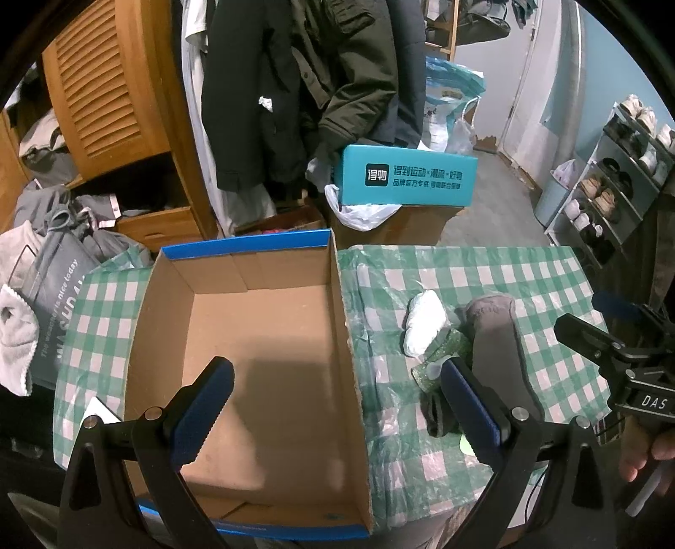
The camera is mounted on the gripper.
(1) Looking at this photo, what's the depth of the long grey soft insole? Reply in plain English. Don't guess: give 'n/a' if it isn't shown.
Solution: It's roughly 27.3 centimeters from the lens.
